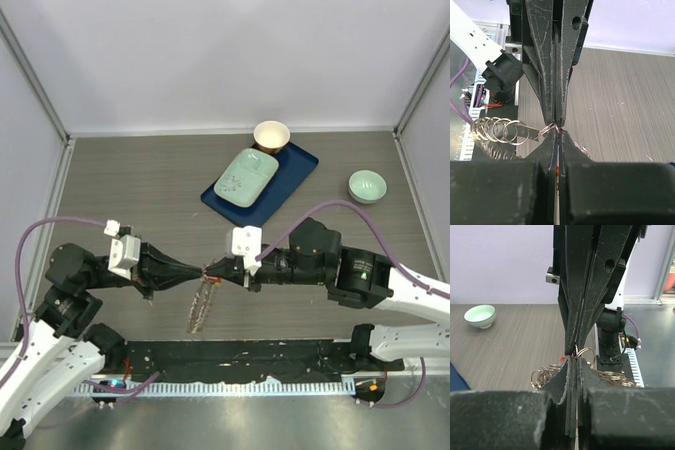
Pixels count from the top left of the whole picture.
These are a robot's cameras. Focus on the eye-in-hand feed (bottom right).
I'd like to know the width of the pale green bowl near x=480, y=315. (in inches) 4.3 in
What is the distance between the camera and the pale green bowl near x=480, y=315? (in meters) 0.710 m
